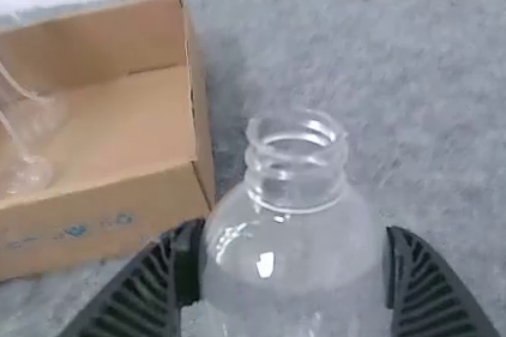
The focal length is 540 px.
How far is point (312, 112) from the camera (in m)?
0.34
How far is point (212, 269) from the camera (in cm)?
11.7
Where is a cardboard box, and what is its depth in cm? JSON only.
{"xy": [131, 157], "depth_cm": 32.5}
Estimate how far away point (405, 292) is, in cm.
10.5
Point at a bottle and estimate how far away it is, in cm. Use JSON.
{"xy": [294, 286], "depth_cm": 11.5}
